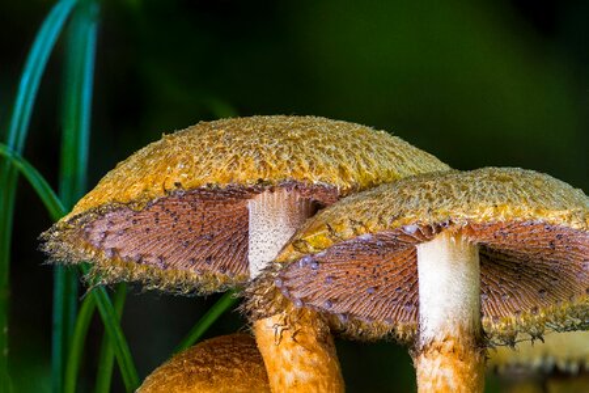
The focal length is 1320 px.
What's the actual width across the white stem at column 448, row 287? Looks like 0.008 metres.
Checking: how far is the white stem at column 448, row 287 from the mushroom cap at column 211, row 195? 0.042 metres
